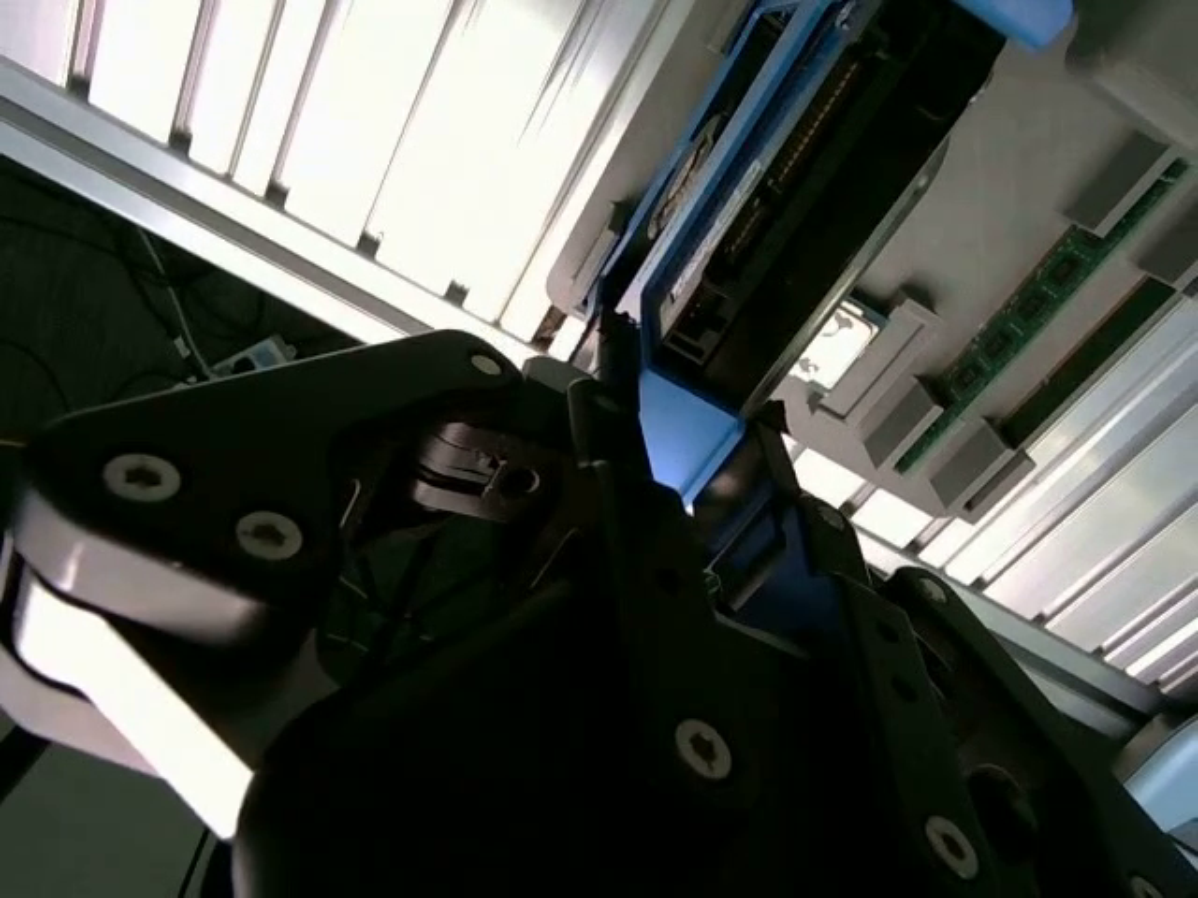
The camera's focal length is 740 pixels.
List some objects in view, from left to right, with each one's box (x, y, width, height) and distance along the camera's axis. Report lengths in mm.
green memory module: [897, 159, 292, 314]; 251 mm
green memory module: [1000, 277, 177, 168]; 263 mm

